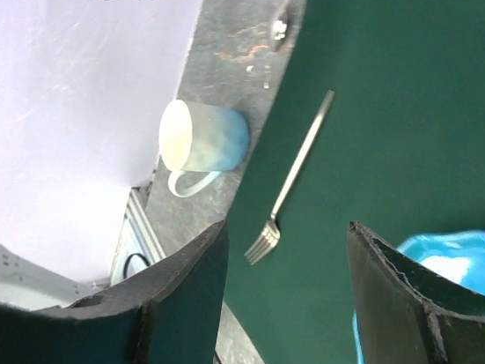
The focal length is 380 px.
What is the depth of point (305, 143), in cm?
41.2
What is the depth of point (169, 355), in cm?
7.8
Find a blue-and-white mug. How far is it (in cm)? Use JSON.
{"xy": [203, 131], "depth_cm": 45.3}
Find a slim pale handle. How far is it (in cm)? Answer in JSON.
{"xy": [330, 92], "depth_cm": 38.7}
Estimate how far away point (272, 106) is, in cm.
44.7
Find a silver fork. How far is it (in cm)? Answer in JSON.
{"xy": [266, 242], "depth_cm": 46.6}
